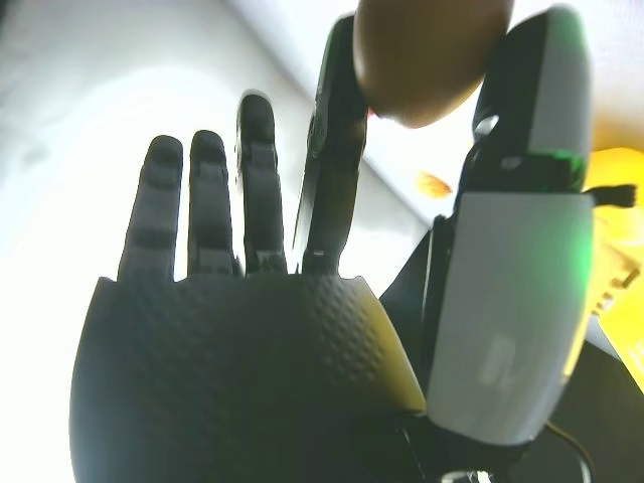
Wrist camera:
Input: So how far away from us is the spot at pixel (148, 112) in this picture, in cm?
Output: 27.9
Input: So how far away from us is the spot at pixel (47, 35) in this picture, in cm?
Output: 23.5
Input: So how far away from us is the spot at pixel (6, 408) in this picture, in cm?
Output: 29.8
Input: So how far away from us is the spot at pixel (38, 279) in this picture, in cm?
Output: 28.4
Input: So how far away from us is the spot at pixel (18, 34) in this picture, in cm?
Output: 22.8
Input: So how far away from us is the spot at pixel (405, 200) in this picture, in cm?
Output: 52.2
